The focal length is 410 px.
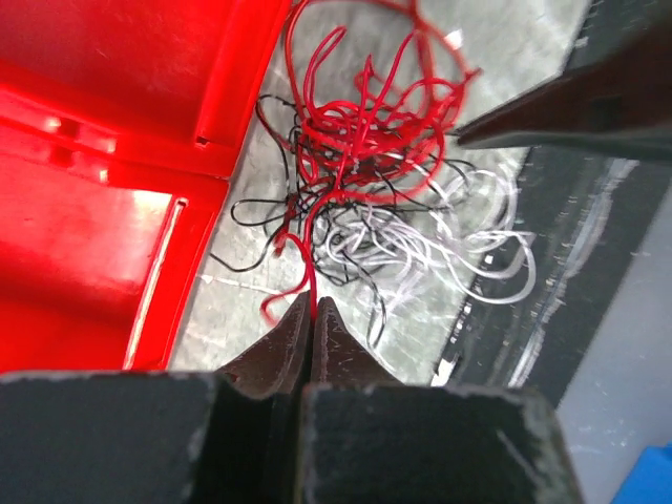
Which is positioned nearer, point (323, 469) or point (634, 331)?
point (323, 469)

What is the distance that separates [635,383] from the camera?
0.343 m

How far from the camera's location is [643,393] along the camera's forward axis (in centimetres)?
34.9

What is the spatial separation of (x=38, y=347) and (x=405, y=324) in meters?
0.212

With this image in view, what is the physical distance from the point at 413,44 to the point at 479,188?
0.096 meters

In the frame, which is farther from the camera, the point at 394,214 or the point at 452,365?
the point at 452,365

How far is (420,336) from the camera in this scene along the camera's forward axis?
0.289 meters

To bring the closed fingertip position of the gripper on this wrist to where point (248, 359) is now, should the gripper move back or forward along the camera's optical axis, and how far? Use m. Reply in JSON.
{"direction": "back", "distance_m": 0.063}

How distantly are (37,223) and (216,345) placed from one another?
0.120m

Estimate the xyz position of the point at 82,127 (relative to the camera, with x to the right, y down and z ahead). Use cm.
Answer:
(-8.7, -4.4, 14.1)

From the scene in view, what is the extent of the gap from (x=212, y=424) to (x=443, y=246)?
0.249 m

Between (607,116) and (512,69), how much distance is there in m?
0.186

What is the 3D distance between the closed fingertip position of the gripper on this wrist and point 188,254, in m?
0.086

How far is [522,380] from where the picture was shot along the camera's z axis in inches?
12.44

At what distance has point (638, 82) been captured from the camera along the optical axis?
2.89 inches

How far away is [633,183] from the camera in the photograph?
0.915 feet

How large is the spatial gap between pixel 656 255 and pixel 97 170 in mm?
363

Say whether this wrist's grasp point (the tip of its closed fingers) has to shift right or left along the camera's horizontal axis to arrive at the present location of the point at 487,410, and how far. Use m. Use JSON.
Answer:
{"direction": "right", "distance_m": 0.018}

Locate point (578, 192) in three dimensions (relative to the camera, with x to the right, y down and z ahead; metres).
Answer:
(0.165, -0.042, 0.275)

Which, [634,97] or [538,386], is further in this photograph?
[538,386]

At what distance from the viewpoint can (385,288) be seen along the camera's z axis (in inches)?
10.68

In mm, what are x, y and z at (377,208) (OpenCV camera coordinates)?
(26, -28, 252)

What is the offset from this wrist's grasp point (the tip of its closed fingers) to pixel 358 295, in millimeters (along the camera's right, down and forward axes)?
(22, 9, 120)

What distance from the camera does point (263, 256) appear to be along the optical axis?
248mm

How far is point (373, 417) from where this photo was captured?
32mm

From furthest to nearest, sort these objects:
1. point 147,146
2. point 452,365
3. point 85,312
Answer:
point 452,365 > point 85,312 > point 147,146

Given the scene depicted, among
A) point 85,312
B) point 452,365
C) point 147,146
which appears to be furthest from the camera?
point 452,365
